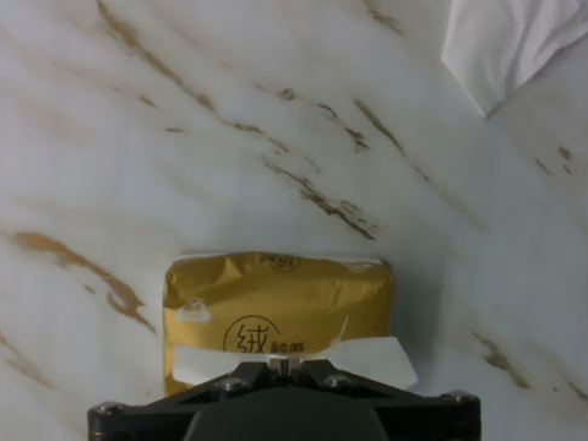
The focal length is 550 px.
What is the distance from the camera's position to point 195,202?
34.2cm

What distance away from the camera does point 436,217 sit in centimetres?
34.7

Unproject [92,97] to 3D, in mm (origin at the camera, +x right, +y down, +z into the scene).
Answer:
(-121, -74, 333)

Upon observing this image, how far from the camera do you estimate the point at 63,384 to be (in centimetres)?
35.3

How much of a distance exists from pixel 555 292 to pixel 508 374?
0.200ft

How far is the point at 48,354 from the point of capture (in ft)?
1.15

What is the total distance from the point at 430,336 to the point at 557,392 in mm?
93

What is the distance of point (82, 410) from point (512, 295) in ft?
0.93

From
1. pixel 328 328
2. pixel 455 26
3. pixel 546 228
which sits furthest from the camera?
pixel 546 228

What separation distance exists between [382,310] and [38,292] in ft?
0.69

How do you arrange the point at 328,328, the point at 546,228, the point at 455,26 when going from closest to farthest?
the point at 328,328 < the point at 455,26 < the point at 546,228

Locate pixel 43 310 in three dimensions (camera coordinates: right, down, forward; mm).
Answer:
(-156, 56, 347)

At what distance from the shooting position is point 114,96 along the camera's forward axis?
1.093 feet

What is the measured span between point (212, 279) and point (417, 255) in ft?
0.43

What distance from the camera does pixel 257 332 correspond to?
0.970 ft

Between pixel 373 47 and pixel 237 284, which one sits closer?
pixel 237 284

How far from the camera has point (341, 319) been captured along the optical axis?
0.30 m

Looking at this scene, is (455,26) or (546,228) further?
(546,228)

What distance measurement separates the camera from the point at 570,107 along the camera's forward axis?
0.34 meters

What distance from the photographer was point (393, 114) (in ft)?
1.11

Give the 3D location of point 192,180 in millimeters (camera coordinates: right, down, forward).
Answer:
(-62, -25, 340)

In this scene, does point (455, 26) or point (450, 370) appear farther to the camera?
point (450, 370)

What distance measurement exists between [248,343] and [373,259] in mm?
101
